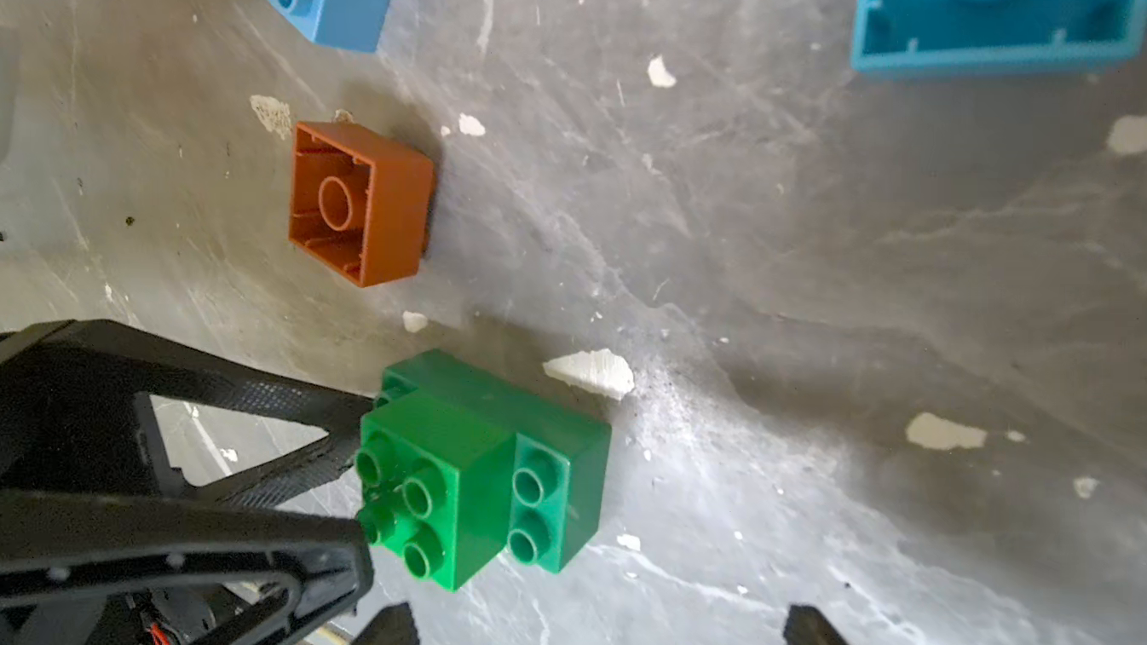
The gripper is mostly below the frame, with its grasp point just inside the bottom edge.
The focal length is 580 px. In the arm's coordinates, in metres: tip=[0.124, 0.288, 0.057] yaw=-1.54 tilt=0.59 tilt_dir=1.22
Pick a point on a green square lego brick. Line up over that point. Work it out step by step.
Green square lego brick: at (435, 458)
Spot straight below the gripper: (703, 492)
Error right in the image ≈ -0.046 m
Error up in the image ≈ 0.012 m
Image right, in the arm's axes = (cos(yaw), sin(yaw)) = (cos(-1.54), sin(-1.54)) = (0.031, -1.000)
Image up, in the arm's axes = (-sin(yaw), cos(yaw)) = (1.000, 0.031)
Move = error right × image right + error up × image up = -0.046 × (0.031, -1.000) + 0.012 × (1.000, 0.031) = (0.011, 0.046) m
Target = tip + move = (0.124, 0.288) + (0.011, 0.046) = (0.135, 0.334) m
Distance to move = √(0.011² + 0.046²) = 0.047 m
Already lined up (within 0.02 m)? 0.047 ≥ 0.02, so no
